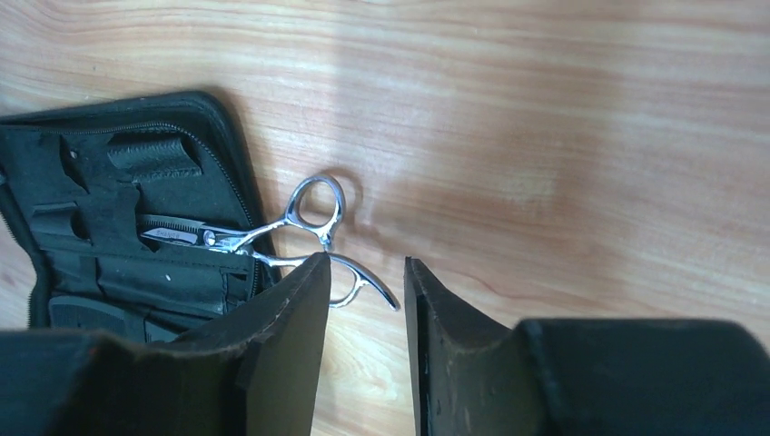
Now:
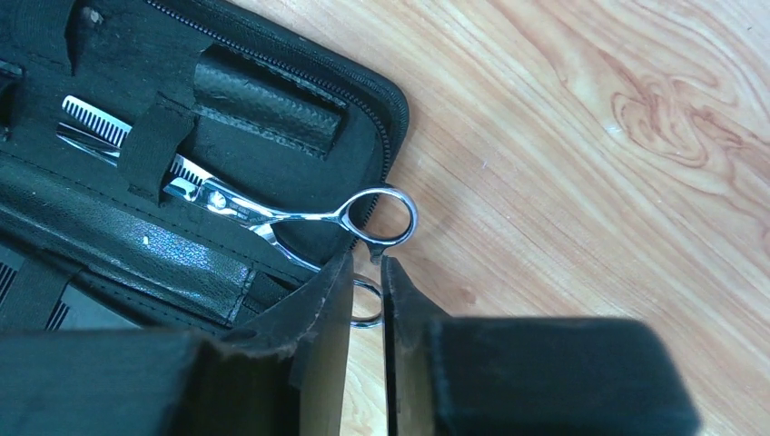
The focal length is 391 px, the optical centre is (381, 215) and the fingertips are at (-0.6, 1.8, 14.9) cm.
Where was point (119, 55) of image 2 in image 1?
[94, 169]
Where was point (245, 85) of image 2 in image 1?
[132, 151]
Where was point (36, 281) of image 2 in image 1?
[131, 323]
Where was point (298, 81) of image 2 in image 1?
[151, 129]
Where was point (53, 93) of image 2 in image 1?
[90, 208]
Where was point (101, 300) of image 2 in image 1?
[164, 325]
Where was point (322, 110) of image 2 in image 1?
[170, 140]
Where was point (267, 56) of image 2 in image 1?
[129, 124]
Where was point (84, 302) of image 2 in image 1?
[154, 329]
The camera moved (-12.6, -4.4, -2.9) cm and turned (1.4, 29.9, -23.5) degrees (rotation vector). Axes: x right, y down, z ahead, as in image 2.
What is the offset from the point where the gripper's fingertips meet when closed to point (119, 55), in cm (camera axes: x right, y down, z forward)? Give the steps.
Same point in image 1: (94, 169)
Lens distortion: small
Without the rotation = (94, 169) rotated by (-1.4, -29.9, 23.5) degrees = (-372, -133)
Parallax in x = -372 - 119 = -491 px
Pixels from centre = -372 - 381 = -753 px
Depth = (focal length × move right - pixels from centre × move ahead) / parallax = (391 × (-12.6) - (-753) × (-2.9)) / (-491) = (-4926.6 - 2183.7) / (-491) = -7110.3 / (-491) = 14.5 cm
Right of the camera = (x - centre x) × depth / focal length = (119 - 381) × 14.5 / 391 = -9.7 cm
Down from the camera = (y - centre y) × depth / focal length = (55 - 215) × 14.5 / 391 = -5.9 cm
Offset = (right, down, depth) - fingertips = (-9.7, -5.9, 14.5) - (-0.6, 1.8, 14.9) = (-9.1, -7.7, -0.4) cm
Between the fingers? no
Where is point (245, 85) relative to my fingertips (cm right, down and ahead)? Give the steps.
Same point in image 1: (132, 151)
Lens distortion: small
Without the rotation = (132, 151) rotated by (-1.4, -29.9, 23.5) degrees = (-242, -105)
Parallax in x = -242 - 245 = -487 px
Pixels from centre = -242 - 381 = -623 px
Depth = (focal length × move right - pixels from centre × move ahead) / parallax = (391 × (-12.6) - (-623) × (-2.9)) / (-487) = (-4926.6 - 1806.7) / (-487) = -6733.3 / (-487) = 13.8 cm
Right of the camera = (x - centre x) × depth / focal length = (245 - 381) × 13.8 / 391 = -4.8 cm
Down from the camera = (y - centre y) × depth / focal length = (85 - 215) × 13.8 / 391 = -4.6 cm
Offset = (right, down, depth) - fingertips = (-4.8, -4.6, 13.8) - (-0.6, 1.8, 14.9) = (-4.2, -6.4, -1.1) cm
Between the fingers? no
